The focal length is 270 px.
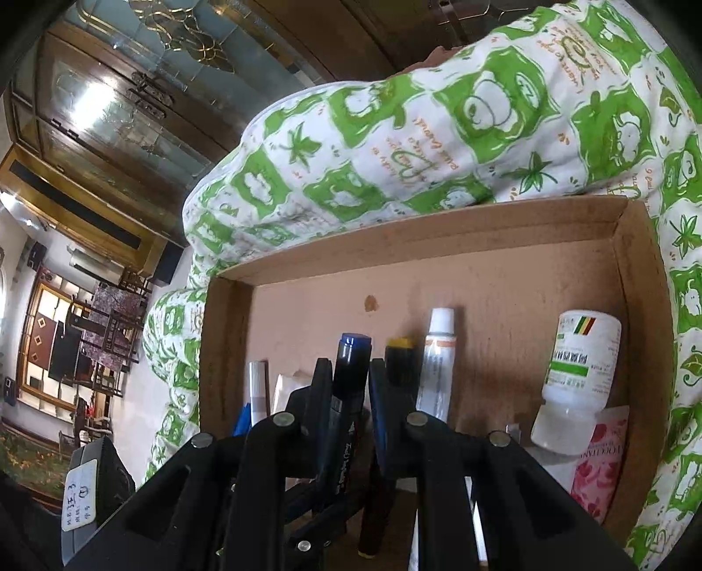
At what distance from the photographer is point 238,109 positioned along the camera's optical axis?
0.838 metres

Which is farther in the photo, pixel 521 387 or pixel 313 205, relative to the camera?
pixel 313 205

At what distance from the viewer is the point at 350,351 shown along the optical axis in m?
0.115

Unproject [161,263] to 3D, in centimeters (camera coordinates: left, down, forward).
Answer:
(187.8, -32.0, 217.0)

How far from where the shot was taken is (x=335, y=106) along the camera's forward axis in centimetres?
10.2

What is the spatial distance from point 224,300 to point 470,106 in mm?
227

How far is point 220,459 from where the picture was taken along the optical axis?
6.4cm

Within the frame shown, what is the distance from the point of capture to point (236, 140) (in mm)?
1016

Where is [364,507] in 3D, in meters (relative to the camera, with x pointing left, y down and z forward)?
(-0.008, 0.122, 0.121)

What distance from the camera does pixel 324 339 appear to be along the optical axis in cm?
17.8

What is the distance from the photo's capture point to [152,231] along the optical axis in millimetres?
2068

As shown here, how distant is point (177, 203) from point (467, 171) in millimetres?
2107

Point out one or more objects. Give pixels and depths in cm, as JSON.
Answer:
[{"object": "blue cap", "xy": [351, 364], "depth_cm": 11.5}, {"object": "yellow-capped marker", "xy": [400, 356], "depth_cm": 13.2}, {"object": "white tube", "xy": [436, 351], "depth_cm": 12.5}, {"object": "white medicine bottle", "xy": [575, 377], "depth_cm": 7.3}, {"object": "cloth", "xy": [395, 145], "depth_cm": 9.9}, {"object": "tray", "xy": [438, 229], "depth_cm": 12.9}]

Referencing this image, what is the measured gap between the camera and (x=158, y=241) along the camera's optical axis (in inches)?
83.42

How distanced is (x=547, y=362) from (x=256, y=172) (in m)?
0.197

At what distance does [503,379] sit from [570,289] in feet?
0.193

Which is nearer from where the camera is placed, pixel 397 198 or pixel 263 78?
pixel 397 198
